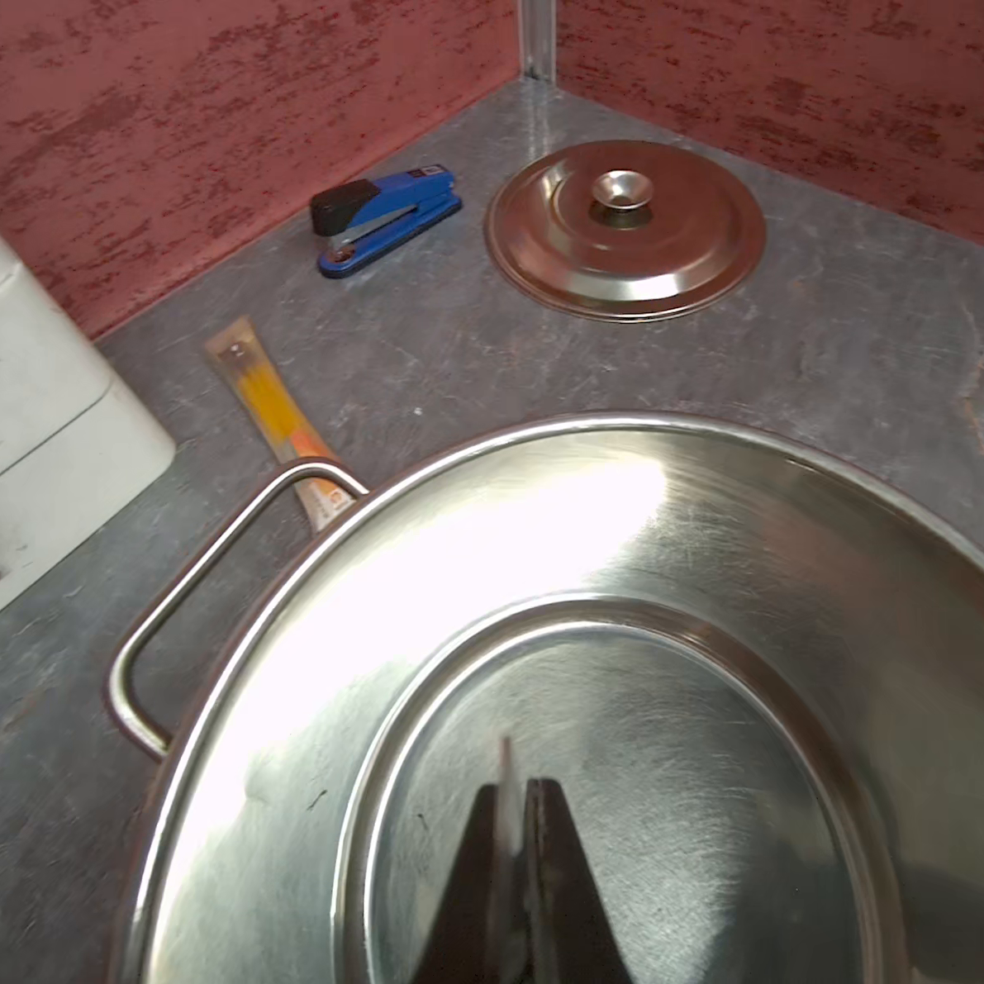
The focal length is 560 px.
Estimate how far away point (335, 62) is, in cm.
56.3
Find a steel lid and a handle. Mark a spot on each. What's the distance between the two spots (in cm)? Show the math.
Steel lid: at (627, 225), depth: about 51.1 cm
Handle: at (136, 724), depth: about 16.1 cm
Difference in the image plane: about 35.9 cm
Depth difference = 51.1 - 16.1 = 35.0 cm
Straight-line distance = sqrt(difference in the image plane^2 + depth difference^2) = sqrt(35.9^2 + 35.0^2) = 50.1 cm
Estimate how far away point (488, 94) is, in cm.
69.6
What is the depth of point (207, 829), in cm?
16.0
